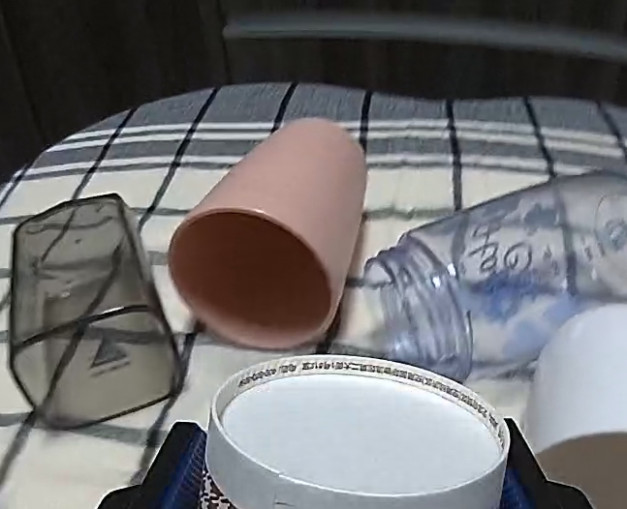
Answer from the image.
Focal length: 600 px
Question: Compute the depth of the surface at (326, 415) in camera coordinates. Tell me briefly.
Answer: About 9.5 centimetres from the camera.

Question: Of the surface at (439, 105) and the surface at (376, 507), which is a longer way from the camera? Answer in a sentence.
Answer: The surface at (439, 105) lies farther out.

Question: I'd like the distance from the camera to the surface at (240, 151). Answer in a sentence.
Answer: I'd say 40.3 centimetres.

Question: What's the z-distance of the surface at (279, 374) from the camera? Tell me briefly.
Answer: Roughly 10.5 centimetres.

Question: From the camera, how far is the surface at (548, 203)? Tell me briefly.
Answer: Estimated at 23.0 centimetres.

